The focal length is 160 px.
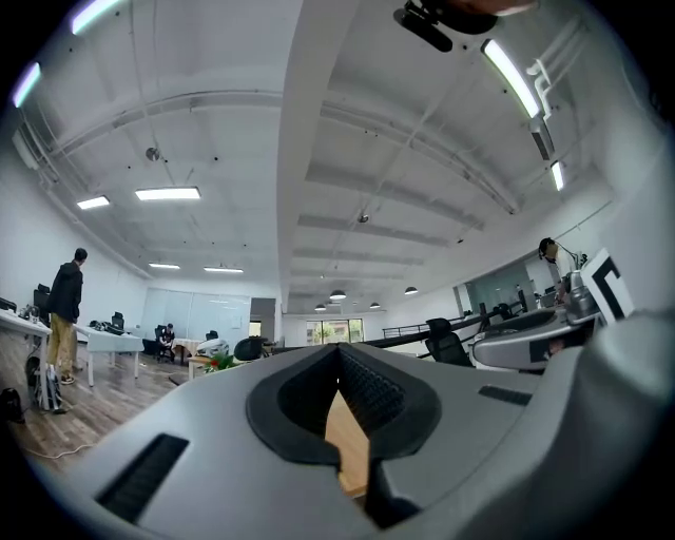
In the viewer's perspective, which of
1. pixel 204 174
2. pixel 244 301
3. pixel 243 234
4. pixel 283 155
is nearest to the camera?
pixel 283 155

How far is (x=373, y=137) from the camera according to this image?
2.053 m

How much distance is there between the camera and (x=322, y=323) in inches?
302.95

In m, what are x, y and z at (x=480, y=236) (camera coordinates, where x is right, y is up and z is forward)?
(5.207, 1.122, 4.600)

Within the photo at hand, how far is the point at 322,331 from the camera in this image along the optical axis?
7567 millimetres

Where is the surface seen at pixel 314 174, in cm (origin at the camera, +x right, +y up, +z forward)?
(-39.4, 165.9, 259.3)

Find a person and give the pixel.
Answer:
[65, 300]

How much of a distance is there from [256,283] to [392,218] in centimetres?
518.5

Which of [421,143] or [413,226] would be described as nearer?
[421,143]

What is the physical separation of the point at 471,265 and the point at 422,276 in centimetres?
224.1

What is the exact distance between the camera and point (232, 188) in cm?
269.0

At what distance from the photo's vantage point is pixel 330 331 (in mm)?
7590

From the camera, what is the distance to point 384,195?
9.994ft

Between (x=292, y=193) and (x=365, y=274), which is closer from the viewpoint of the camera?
(x=292, y=193)

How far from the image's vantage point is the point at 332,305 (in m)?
7.994

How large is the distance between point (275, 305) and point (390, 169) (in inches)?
217.60

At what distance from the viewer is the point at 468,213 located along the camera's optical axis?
3.759 meters

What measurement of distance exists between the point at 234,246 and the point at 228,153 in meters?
3.229
